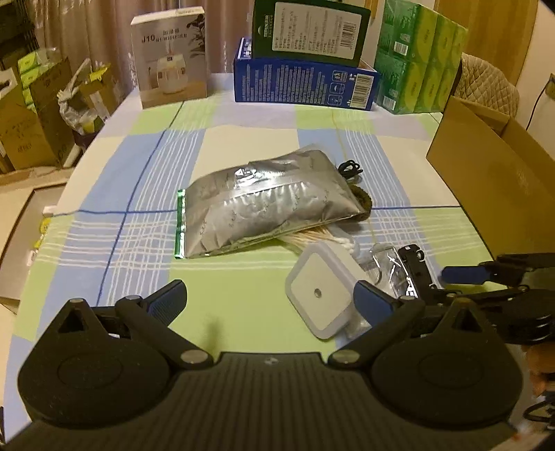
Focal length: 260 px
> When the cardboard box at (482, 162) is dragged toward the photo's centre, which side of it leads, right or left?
left
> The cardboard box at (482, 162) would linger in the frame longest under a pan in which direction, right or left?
right
